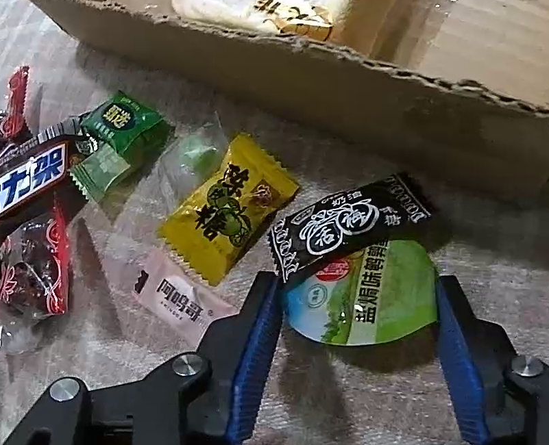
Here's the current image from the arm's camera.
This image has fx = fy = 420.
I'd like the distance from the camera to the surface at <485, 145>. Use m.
0.085 m
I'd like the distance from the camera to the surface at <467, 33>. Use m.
0.129 m
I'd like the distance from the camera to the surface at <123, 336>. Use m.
0.155 m
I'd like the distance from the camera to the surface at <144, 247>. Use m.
0.162 m
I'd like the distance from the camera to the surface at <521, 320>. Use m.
0.108 m
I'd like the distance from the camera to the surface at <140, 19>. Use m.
0.108 m
